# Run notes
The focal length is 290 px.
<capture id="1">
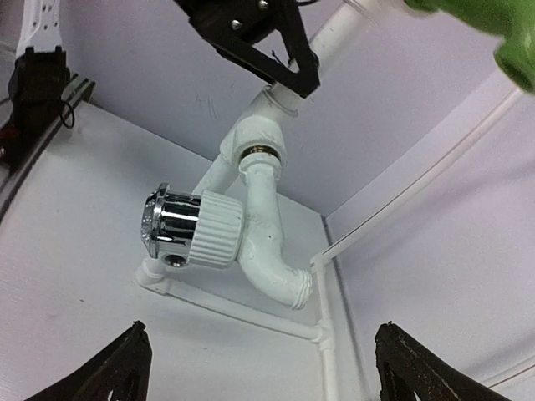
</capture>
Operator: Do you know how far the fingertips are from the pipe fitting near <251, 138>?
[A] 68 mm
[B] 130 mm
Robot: [B]
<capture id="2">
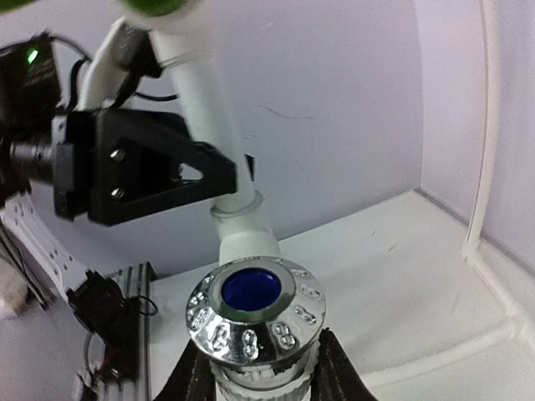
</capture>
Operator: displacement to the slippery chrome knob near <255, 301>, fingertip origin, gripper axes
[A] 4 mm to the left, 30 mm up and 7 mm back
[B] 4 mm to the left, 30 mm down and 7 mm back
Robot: [A]
